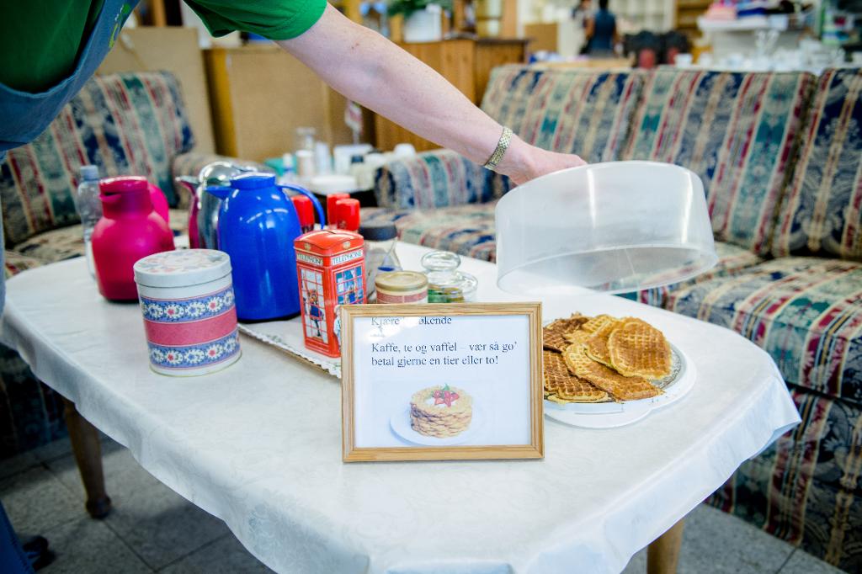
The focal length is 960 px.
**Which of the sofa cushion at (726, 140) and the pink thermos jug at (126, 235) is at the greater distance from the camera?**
the sofa cushion

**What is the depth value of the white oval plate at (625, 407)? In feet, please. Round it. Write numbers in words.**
five feet

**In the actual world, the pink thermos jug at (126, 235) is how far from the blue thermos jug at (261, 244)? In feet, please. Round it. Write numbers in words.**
one foot

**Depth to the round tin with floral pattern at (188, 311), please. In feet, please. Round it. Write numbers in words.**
five feet

